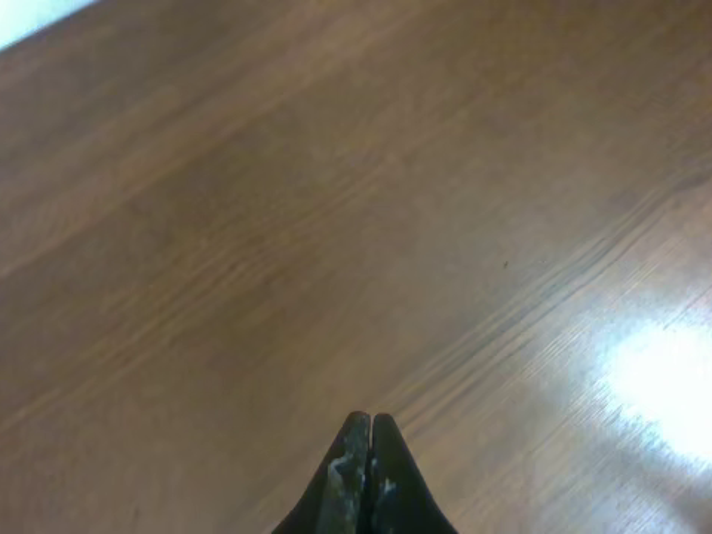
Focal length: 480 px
Depth to point <301, 116>, please.
a. 39 cm
b. 26 cm
a
Depth reading at point <171, 432>?
a. 49 cm
b. 34 cm
b
Can you tell if point <134, 381> is closer to the camera than point <285, 30>?
a. No
b. Yes
b
Can you tell how far point <212, 252> is from the camera?
a. 63 cm
b. 37 cm
b
